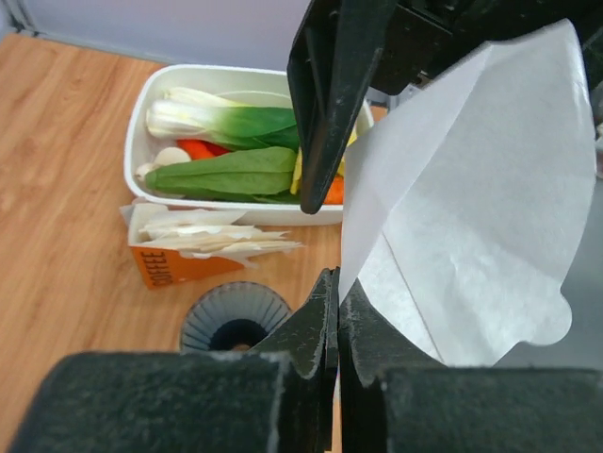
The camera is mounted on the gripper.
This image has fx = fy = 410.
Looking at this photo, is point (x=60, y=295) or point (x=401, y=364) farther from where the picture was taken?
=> That would be point (x=60, y=295).
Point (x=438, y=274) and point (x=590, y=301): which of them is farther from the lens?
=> It's point (x=590, y=301).
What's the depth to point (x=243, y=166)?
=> Estimated at 23.0 inches.
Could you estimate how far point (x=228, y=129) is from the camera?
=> Around 24.9 inches.
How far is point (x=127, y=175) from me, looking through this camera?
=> Depth: 21.9 inches.
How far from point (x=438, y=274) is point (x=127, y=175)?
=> I get 20.0 inches.
